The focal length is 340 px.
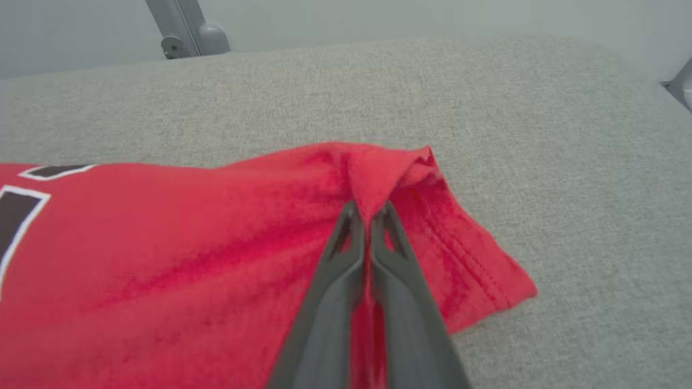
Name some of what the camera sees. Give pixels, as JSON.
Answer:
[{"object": "red cloth", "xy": [389, 177]}]

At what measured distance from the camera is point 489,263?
0.140 meters

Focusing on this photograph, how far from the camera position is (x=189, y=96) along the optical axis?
0.238m

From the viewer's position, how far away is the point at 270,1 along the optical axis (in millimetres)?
511

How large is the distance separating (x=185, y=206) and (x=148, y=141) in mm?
94

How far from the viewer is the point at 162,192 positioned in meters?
0.146

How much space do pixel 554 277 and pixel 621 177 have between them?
0.293 ft

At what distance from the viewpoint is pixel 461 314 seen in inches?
5.28

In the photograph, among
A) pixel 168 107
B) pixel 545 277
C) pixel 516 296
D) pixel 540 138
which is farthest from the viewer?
pixel 168 107

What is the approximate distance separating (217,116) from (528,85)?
0.732ft

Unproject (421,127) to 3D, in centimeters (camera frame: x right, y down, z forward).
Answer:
(4.8, -4.3, 21.3)

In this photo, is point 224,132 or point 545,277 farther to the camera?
point 224,132

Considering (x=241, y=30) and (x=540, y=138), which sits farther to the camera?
(x=241, y=30)

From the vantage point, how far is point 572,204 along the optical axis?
0.179 m

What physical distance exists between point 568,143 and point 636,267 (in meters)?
0.083

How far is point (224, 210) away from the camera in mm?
138

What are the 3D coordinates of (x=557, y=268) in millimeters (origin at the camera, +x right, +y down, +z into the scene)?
(101, 36, 158)

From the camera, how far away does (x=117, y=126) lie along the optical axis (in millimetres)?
218
